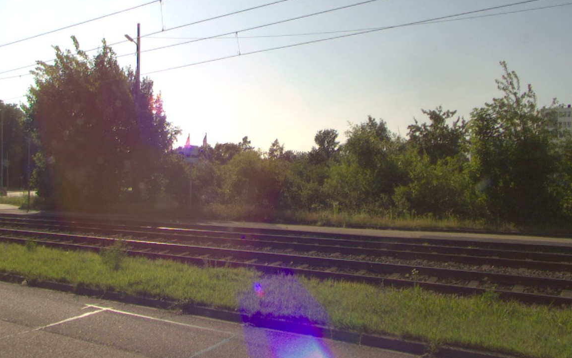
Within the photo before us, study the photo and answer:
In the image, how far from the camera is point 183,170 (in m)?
29.1

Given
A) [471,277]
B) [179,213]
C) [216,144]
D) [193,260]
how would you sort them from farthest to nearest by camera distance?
[216,144] > [179,213] > [193,260] > [471,277]

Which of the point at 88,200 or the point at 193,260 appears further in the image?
the point at 88,200

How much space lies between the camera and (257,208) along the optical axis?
2390 cm

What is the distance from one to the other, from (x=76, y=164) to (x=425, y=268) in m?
28.8

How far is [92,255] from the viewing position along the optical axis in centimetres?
977

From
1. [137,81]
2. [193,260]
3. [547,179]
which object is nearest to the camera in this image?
[193,260]

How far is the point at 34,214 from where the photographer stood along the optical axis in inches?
999

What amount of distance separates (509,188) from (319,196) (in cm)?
830

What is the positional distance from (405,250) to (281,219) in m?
10.00

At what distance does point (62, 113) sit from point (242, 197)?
45.6 feet

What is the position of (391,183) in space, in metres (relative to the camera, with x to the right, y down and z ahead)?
(4.84, 0.23, 24.09)

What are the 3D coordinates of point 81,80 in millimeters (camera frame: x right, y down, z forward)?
(-12091, -5626, 27587)

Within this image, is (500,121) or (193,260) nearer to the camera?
(193,260)

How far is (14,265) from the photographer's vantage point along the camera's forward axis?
797 cm

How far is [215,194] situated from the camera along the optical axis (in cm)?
2646

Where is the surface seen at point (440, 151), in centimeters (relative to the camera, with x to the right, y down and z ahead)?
(1108, -193, 3805)

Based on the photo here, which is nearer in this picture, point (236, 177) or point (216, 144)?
point (236, 177)

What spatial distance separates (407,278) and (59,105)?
88.1 feet

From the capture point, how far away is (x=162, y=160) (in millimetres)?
32152

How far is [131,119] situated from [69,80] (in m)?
5.63

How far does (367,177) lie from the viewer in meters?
24.1

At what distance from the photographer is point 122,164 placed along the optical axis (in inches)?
1164
